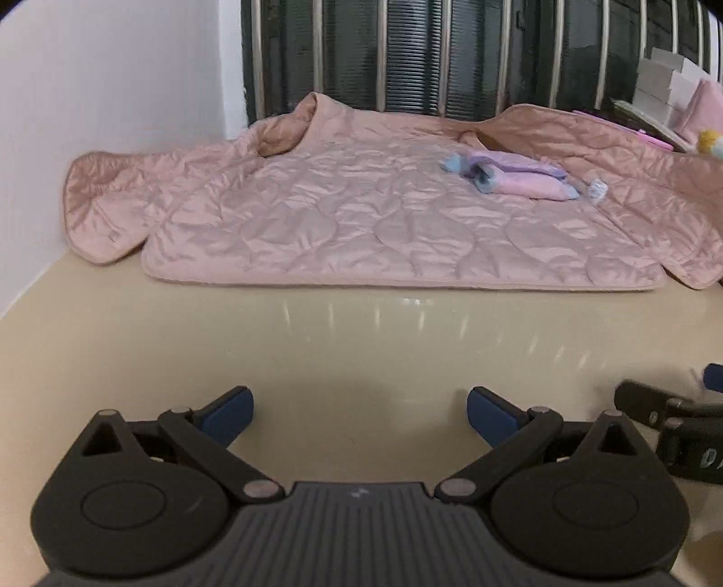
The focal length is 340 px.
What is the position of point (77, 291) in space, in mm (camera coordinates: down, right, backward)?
(-16, -264, -234)

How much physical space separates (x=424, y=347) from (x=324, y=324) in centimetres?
6.0

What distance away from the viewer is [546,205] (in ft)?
1.167

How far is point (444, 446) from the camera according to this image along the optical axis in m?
0.140

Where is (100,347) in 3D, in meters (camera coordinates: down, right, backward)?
(0.027, -0.180, -0.182)

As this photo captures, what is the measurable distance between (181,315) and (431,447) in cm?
17.8

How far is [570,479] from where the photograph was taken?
0.175 feet

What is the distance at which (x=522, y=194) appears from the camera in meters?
0.366

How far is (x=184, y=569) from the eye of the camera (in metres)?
0.035

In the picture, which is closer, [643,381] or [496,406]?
[496,406]

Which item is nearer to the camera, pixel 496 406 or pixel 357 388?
pixel 496 406

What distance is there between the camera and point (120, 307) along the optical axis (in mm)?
215

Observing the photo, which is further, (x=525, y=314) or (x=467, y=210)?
(x=467, y=210)

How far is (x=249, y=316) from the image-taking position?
8.17 inches

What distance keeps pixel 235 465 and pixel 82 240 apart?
0.406 m

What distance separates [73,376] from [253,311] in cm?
13.8

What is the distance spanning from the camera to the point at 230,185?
350 millimetres

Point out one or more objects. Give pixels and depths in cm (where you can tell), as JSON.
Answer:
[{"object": "jacket", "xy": [384, 217], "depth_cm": 30.3}, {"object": "barred window", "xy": [407, 54]}]
